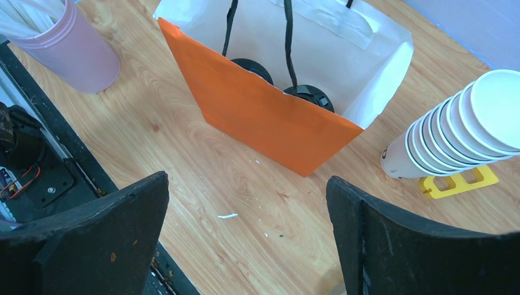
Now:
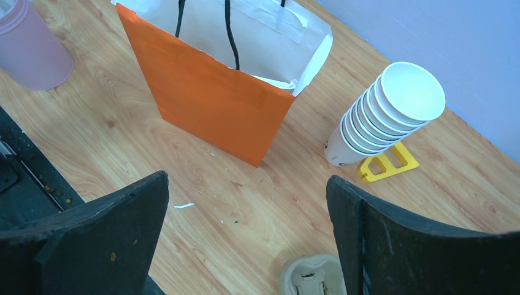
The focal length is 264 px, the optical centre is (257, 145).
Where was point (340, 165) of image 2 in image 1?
[399, 178]
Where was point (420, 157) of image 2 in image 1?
[501, 170]
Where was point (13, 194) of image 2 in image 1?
[71, 197]
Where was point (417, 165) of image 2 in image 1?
[497, 180]
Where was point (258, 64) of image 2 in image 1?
[311, 69]
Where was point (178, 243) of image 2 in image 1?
[221, 255]
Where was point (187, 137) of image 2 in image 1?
[231, 142]
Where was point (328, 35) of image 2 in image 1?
[406, 43]
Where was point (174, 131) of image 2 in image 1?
[218, 135]
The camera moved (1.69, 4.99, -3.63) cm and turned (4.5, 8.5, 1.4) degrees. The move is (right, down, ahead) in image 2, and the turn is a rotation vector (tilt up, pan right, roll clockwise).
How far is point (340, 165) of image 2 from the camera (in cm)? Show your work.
In image 1: (399, 178)
Lens distortion: small
Without the rotation = (399, 178) rotated by (-4.5, -8.5, -1.4) degrees = (354, 194)
Disparity in y = 194 - 165 = 29 px
Pixels from centre = 194 - 145 = 49 px
Depth = (focal length * move down - pixels from centre * move ahead) / disparity = (264 * 4.99 - 49 * (-3.63)) / 29 = (1317.36 - (-177.87)) / 29 = 1495.23 / 29 = 51.6 cm
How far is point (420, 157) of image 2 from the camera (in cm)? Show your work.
In image 1: (501, 170)
Lens distortion: small
Without the rotation = (501, 170) rotated by (-4.5, -8.5, -1.4) degrees = (439, 182)
Disparity in y = 182 - 157 = 25 px
Pixels from centre = 182 - 145 = 37 px
Depth = (focal length * move down - pixels from centre * move ahead) / disparity = (264 * 4.99 - 37 * (-3.63)) / 25 = (1317.36 - (-134.31)) / 25 = 1451.67 / 25 = 58.1 cm
